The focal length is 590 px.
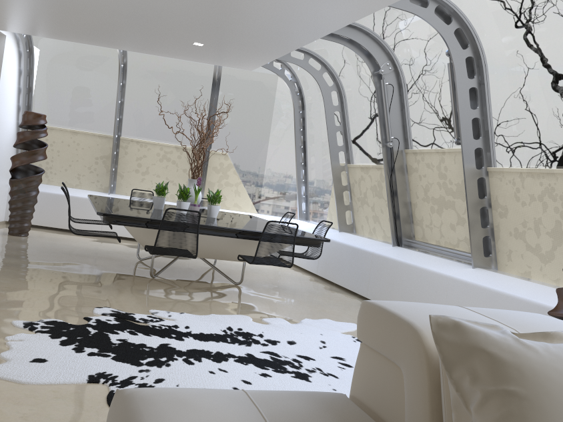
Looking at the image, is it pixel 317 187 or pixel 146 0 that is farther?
pixel 317 187

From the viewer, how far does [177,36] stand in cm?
717

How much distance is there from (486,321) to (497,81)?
3.96 meters

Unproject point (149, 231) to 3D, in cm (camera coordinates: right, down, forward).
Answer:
(-138, 22, 617)

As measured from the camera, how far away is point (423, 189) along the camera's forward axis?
6.97 m

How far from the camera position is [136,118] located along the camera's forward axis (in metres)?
10.0

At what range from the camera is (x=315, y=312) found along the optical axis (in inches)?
246

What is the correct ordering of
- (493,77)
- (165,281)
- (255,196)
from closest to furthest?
(493,77)
(165,281)
(255,196)

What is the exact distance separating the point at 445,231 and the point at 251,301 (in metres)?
2.32

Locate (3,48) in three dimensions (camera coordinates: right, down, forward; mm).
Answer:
(-4120, -2413, 8644)

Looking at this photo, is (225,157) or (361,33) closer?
(361,33)

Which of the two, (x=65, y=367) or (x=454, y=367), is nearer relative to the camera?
(x=454, y=367)

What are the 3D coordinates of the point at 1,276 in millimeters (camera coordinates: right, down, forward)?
(-2721, 635, 5725)

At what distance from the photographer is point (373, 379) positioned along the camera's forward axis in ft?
7.34

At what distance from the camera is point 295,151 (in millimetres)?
10126

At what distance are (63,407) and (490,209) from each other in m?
4.48

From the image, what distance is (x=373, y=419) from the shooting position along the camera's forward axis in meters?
2.20

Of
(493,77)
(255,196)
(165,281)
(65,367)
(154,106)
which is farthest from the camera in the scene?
(255,196)

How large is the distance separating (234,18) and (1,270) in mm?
3514

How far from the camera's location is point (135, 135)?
33.2 feet

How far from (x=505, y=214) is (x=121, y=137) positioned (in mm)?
6619

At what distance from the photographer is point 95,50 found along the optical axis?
31.1ft

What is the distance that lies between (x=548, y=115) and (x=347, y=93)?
3.76m
